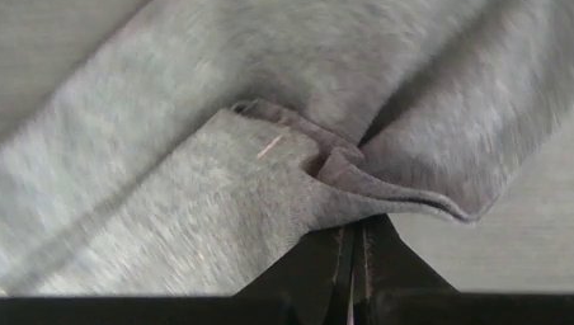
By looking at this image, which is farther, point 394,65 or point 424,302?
point 394,65

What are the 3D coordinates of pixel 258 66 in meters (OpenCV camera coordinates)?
(-0.007, -0.025, 0.145)

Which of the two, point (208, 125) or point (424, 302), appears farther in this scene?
point (208, 125)

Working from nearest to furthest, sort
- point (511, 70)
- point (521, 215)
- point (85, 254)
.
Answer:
1. point (511, 70)
2. point (521, 215)
3. point (85, 254)

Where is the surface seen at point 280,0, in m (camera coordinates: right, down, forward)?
(-0.001, -0.040, 0.135)

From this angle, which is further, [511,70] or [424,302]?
[511,70]

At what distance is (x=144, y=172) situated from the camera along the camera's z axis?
6.37 inches

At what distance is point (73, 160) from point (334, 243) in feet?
0.294

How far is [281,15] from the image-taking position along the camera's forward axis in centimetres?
13.7

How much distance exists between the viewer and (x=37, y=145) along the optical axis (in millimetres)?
161

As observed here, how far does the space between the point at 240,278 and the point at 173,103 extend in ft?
0.182

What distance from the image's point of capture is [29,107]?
0.160m

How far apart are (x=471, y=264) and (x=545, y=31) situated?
0.243ft

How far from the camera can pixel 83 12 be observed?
14.5 centimetres

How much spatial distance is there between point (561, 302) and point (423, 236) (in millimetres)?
132

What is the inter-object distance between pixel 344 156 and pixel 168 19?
56 millimetres

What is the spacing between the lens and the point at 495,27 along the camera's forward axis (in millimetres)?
128

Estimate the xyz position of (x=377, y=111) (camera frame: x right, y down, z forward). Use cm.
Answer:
(2.4, -1.4, 14.3)

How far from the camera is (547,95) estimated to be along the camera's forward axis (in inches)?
5.24

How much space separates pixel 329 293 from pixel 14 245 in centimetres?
13.0

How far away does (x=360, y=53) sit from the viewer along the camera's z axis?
0.138 metres

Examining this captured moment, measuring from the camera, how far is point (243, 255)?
0.164 meters

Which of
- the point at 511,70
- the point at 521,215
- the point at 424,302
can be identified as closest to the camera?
the point at 424,302
